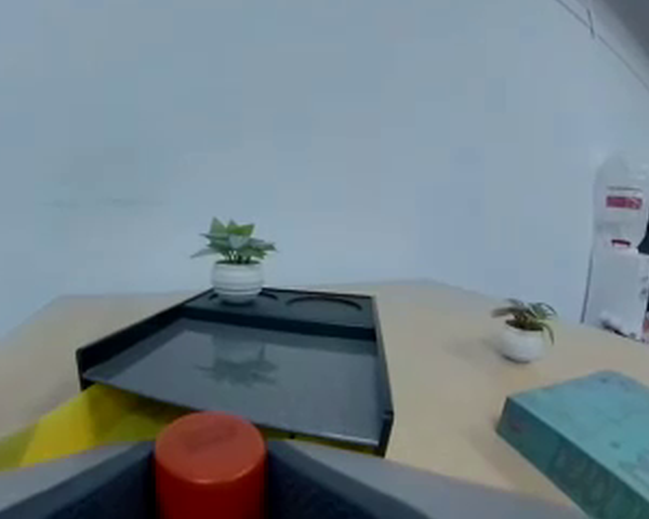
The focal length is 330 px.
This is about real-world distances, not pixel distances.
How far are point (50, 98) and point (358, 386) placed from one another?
88.6 cm

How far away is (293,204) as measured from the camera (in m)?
0.873

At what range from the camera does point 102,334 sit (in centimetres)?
40.4

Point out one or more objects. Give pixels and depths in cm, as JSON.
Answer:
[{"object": "bottle", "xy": [210, 496], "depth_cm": 7.3}]

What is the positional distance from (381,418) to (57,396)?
297 mm

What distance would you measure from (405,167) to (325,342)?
33.89 inches

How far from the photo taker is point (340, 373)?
0.236 m

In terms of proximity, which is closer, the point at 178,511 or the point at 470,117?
the point at 178,511

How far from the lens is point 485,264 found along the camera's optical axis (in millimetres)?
1255

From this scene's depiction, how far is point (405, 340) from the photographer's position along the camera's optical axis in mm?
497

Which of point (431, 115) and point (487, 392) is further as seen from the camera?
point (431, 115)

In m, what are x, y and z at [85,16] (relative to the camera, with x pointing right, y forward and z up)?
(-0.544, 0.571, 0.649)

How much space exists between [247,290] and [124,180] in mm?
546

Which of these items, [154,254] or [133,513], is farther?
[154,254]

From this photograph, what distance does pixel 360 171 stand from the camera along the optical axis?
95.9 cm

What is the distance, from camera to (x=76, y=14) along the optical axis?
0.559 meters

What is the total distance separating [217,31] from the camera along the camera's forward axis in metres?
0.735

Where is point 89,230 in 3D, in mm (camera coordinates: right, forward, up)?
(-548, 637, 79)
